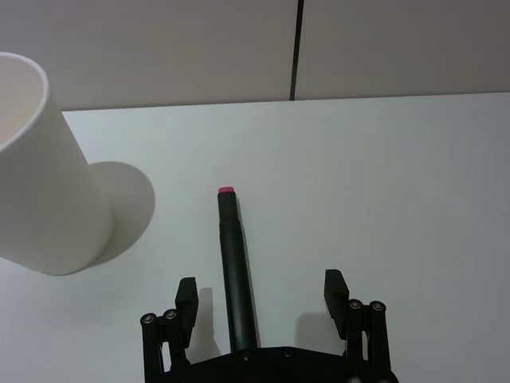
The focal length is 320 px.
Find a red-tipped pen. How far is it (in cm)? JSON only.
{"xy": [233, 255], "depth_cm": 19.0}
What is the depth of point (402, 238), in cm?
21.1
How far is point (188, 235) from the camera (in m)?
0.215
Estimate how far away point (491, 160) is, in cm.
23.9
